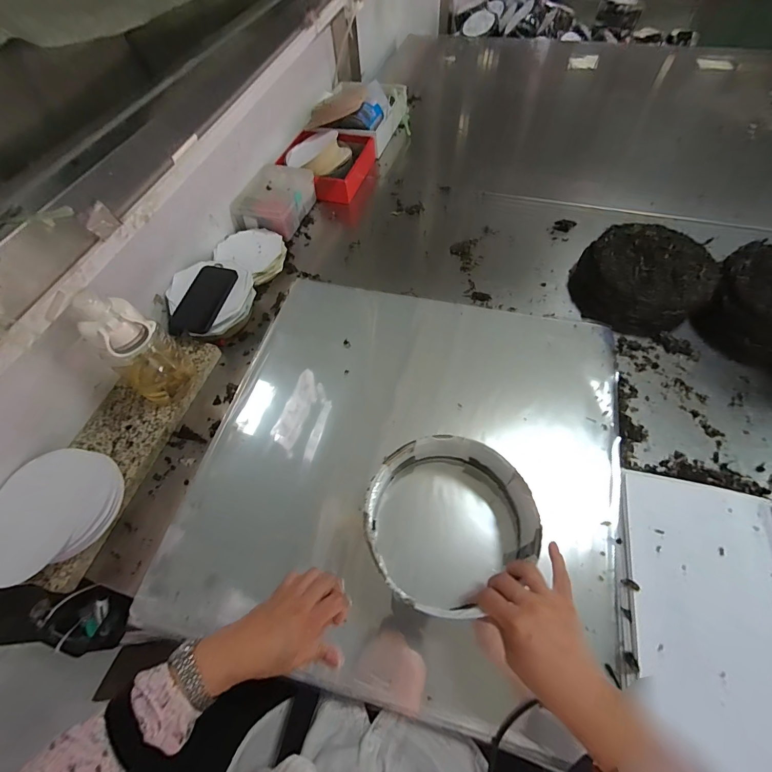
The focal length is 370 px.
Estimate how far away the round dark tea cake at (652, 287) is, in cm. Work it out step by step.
Edge pixels: (568, 279), (719, 279)
Actual size ≈ 28.0 cm
Size in pixels = 719 − 568 = 151 px
Depth = focal length × actual size / size in pixels = 370 × 28.0 / 151 = 68.6 cm
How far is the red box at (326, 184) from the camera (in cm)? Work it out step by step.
Edge pixels: (275, 163), (375, 163)
Actual size ≈ 25.0 cm
Size in pixels = 375 − 275 = 100 px
Depth = focal length × actual size / size in pixels = 370 × 25.0 / 100 = 92.5 cm
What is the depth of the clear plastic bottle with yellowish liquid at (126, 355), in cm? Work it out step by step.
Edge pixels: (73, 299), (186, 391)
Actual size ≈ 21.2 cm
Size in pixels = √((186 − 73)² + (391 − 299)²) = 146 px
Depth = focal length × actual size / size in pixels = 370 × 21.2 / 146 = 53.7 cm
